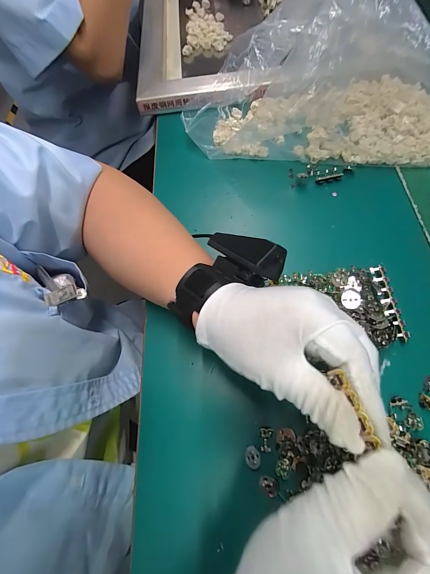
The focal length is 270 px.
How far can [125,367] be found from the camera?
308 millimetres

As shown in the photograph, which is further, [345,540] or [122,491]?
[122,491]

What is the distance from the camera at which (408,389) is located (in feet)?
0.773

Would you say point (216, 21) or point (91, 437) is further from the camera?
point (216, 21)

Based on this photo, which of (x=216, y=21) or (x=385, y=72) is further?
(x=216, y=21)

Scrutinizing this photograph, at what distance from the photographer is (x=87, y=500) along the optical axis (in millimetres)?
220

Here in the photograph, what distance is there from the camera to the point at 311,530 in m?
0.123

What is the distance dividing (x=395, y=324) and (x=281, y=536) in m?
0.198

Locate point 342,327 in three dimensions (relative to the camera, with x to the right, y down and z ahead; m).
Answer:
(0.071, 0.021, 0.150)

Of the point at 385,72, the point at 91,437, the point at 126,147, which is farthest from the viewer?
the point at 126,147

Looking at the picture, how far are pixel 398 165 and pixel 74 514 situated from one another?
0.462 metres

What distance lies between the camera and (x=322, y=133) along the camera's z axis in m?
0.344

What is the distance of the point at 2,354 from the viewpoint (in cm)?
18.0

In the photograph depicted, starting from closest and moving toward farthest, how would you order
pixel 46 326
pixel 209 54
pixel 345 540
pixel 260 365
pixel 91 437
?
pixel 345 540 < pixel 260 365 < pixel 46 326 < pixel 91 437 < pixel 209 54

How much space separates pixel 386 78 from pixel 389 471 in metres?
0.467

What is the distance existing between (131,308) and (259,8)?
61.3 cm

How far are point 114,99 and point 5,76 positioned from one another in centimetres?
17.3

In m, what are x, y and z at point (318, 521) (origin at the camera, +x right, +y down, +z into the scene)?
(0.045, 0.100, 0.123)

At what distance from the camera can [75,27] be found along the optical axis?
0.318 metres

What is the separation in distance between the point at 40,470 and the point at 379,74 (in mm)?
575

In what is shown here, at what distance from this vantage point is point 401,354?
0.818 feet

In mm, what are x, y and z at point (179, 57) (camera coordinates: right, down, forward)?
(-60, -402, 457)

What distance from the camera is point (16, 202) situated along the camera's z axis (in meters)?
0.212
